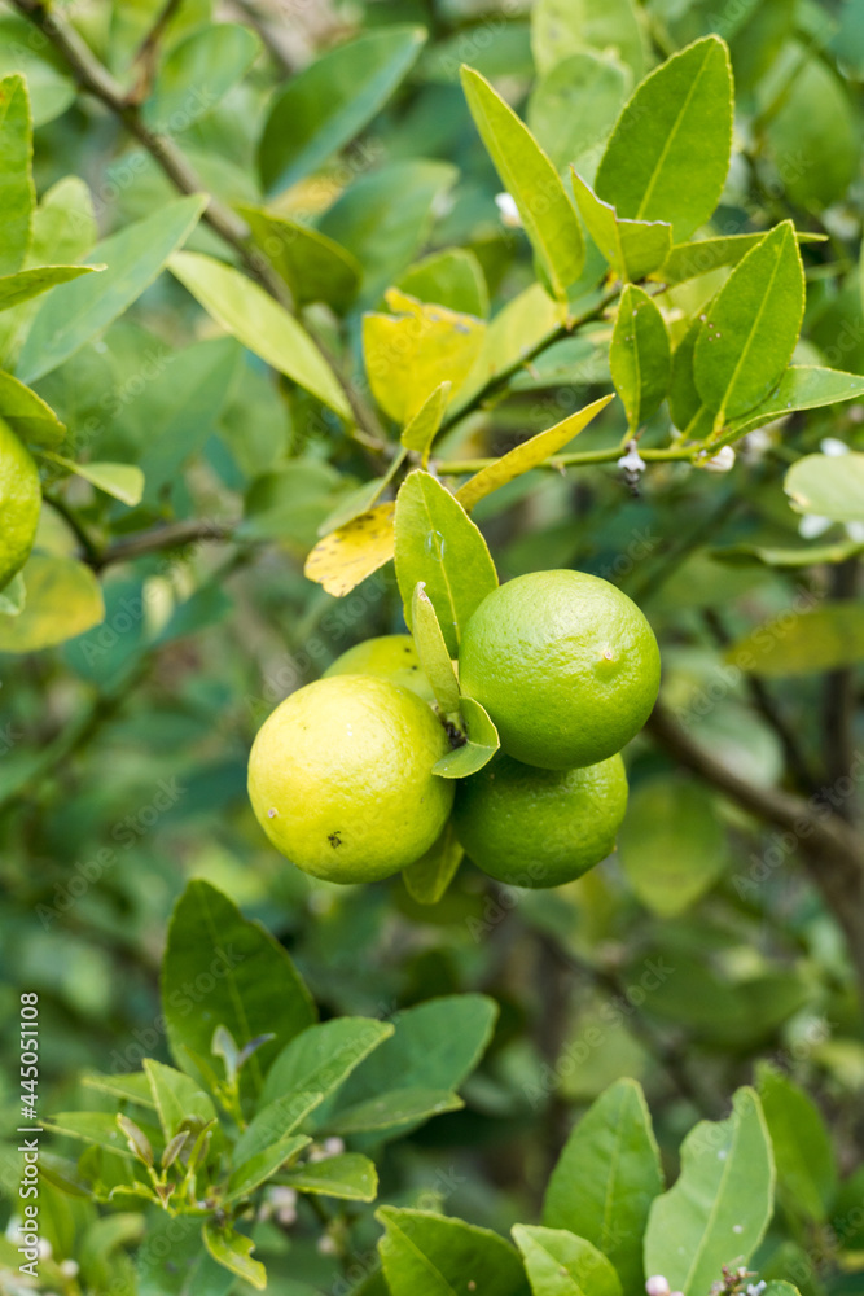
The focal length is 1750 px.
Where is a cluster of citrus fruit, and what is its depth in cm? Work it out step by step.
Location: (400, 734)
Edge pixels: (261, 819), (657, 671)
Apparent size = √((657 - 261)² + (819 - 671)²) = 423 px
Actual size ≈ 8.9 cm
Depth = focal length × actual size / apparent size = 1750 × 8.9 / 423 = 36.8 cm
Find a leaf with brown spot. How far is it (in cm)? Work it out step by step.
Location: (352, 551)
Edge pixels: (318, 583), (395, 509)
Apparent size = √((395 - 318)² + (583 - 509)²) = 107 px
Actual size ≈ 2.5 cm
Depth = focal length × actual size / apparent size = 1750 × 2.5 / 107 = 40.9 cm
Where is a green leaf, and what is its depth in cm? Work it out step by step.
Location: (527, 184)
Edge pixels: (470, 68), (577, 277)
Apparent size = √((577 - 470)² + (277 - 68)²) = 235 px
Actual size ≈ 5.6 cm
Depth = focal length × actual size / apparent size = 1750 × 5.6 / 235 = 41.7 cm
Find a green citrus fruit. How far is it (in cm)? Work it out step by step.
Location: (350, 779)
Edge pixels: (337, 675), (363, 880)
Apparent size = √((363 - 337)² + (880 - 675)²) = 207 px
Actual size ≈ 4.4 cm
Depth = focal length × actual size / apparent size = 1750 × 4.4 / 207 = 37.2 cm
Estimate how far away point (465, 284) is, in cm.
48.1
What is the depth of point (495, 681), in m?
0.370
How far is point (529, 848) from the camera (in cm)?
38.4
